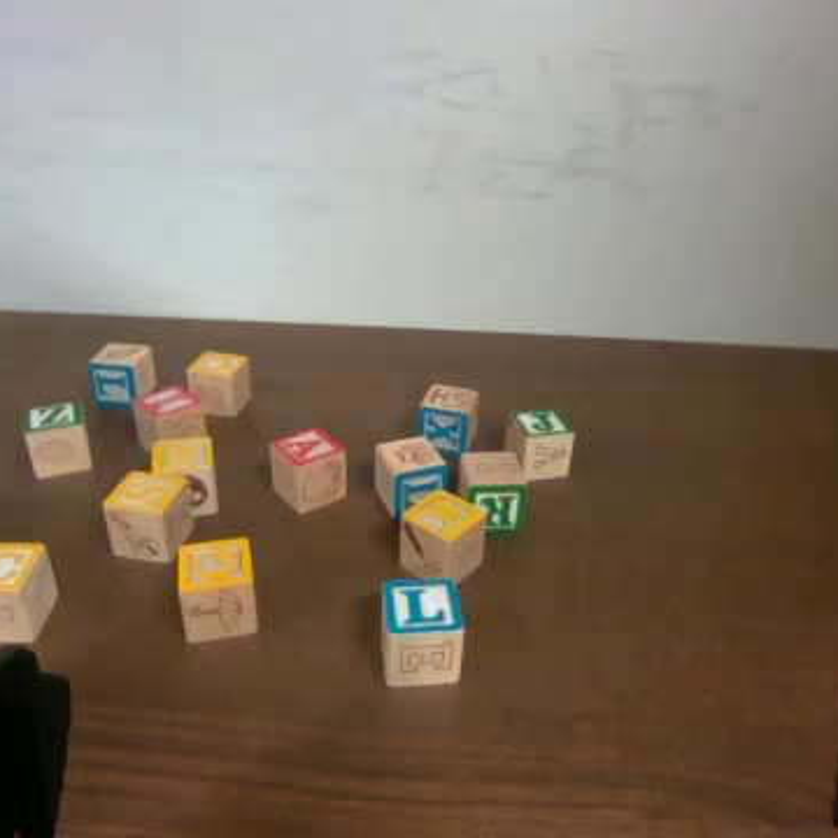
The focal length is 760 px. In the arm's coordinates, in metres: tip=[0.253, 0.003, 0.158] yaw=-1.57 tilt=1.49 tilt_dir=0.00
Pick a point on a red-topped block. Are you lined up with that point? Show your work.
Red-topped block: at (308, 466)
Where the gripper would land, going straight down: below the image
Gap right in the image ≈ -0.056 m
Gap up in the image ≈ 0.270 m
Image right, in the arm's axes = (cos(yaw), sin(yaw)) = (cos(-1.57), sin(-1.57)) = (0.001, -1.000)
Image up, in the arm's axes = (-sin(yaw), cos(yaw)) = (1.000, 0.001)
Move = gap right × image right + gap up × image up = -0.056 × (0.001, -1.000) + 0.270 × (1.000, 0.001) = (0.270, 0.056) m
Goal = tip + move = (0.253, 0.003) + (0.270, 0.056) = (0.523, 0.059) m
Length of the move = √(0.270² + 0.056²) = 0.276 m
Lined up (within 0.02 m)? 0.276 ≥ 0.02, so no
